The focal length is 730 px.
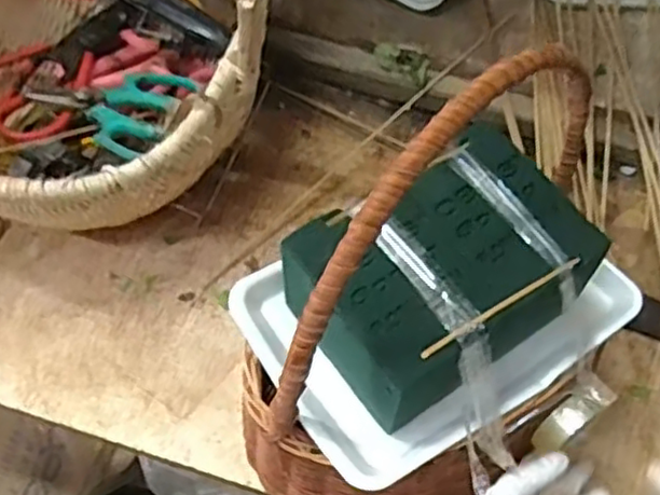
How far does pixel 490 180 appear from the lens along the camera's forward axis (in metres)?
0.434

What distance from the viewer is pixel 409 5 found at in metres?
0.787

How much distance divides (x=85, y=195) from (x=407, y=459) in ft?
1.000

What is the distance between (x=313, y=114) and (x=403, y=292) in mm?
410

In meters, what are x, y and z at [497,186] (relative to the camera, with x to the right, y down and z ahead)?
(0.099, -0.034, 0.433)

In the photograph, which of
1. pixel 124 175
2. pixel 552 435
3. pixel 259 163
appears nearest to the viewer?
pixel 552 435

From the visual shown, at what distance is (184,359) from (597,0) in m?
0.557

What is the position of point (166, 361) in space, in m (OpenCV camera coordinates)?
(-0.134, 0.097, 0.608)

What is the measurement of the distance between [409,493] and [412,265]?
16.6cm

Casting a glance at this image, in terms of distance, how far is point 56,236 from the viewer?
0.680m

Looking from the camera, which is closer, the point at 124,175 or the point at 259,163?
the point at 124,175

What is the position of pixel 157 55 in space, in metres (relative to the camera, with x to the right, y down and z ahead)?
(-0.157, -0.173, 0.728)

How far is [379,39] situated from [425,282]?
0.448 metres

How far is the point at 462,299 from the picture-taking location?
1.284 ft

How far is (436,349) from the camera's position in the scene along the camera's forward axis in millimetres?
373

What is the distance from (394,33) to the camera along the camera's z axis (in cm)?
78.5

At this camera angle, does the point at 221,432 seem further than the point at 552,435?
Yes

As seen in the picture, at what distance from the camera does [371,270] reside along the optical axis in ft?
1.312

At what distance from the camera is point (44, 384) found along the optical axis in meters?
0.596

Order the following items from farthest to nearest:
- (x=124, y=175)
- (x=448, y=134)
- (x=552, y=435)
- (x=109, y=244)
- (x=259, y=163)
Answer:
(x=259, y=163), (x=109, y=244), (x=124, y=175), (x=552, y=435), (x=448, y=134)

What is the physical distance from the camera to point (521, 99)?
73.6 cm

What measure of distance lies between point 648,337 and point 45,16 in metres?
0.637
